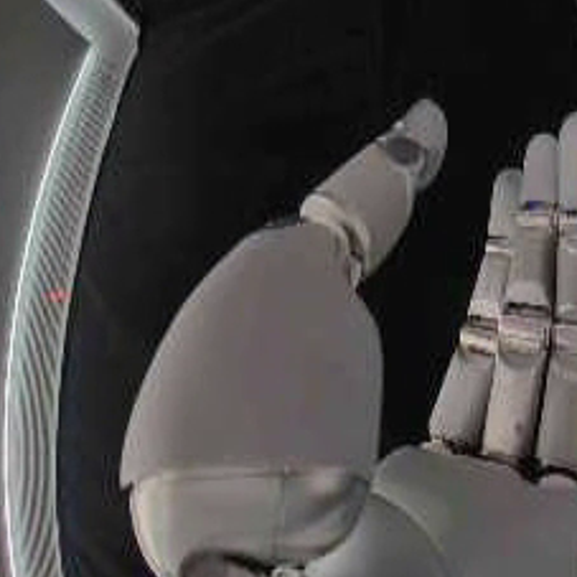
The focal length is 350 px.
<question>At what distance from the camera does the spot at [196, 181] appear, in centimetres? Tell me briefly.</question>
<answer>Relative to the camera, the spot at [196, 181] sits at a depth of 97.5 centimetres.</answer>
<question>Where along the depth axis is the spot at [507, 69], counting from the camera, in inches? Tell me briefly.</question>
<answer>The spot at [507, 69] appears at a camera distance of 19.4 inches.</answer>
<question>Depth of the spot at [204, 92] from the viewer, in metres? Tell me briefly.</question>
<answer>The depth of the spot at [204, 92] is 1.064 metres.</answer>
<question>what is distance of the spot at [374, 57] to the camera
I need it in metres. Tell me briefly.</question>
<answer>The camera sees the spot at [374, 57] at a depth of 0.692 metres.</answer>
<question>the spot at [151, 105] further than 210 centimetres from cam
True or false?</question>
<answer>false</answer>
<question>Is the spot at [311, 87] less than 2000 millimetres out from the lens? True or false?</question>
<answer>true</answer>
